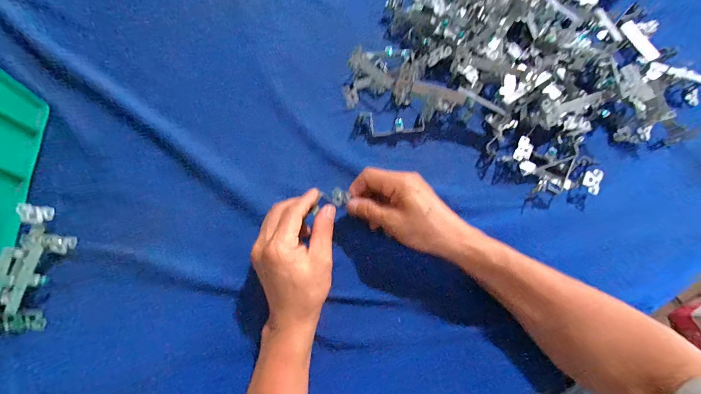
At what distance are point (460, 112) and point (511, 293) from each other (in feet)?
0.80

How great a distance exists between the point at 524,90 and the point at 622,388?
13.07 inches

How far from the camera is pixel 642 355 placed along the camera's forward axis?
27.5cm

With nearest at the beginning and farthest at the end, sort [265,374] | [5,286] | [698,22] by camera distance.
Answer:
[265,374] < [5,286] < [698,22]

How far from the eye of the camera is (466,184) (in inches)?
16.82

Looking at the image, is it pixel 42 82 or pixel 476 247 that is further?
pixel 42 82

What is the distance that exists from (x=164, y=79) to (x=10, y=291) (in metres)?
0.31

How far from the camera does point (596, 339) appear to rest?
11.43 inches

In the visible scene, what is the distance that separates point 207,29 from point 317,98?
22.0cm

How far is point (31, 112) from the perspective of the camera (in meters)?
0.41

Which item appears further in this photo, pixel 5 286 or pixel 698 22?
pixel 698 22

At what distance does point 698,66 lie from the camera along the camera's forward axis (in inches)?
24.85

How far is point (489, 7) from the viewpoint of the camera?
1.419 ft

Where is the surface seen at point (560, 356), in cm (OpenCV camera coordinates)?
(21.1, 16.1, 30.9)

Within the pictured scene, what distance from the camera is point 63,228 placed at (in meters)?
0.38

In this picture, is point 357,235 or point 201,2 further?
point 201,2

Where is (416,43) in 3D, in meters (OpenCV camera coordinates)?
(0.099, -0.228, 0.457)

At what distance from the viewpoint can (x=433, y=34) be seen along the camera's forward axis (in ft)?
1.45

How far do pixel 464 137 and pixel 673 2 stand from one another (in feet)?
2.08

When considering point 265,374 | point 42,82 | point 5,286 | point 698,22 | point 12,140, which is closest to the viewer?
point 265,374

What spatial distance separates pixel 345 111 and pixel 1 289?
1.448ft

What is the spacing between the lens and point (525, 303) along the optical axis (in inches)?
12.26

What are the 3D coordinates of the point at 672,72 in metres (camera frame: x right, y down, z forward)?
(0.463, -0.179, 0.443)
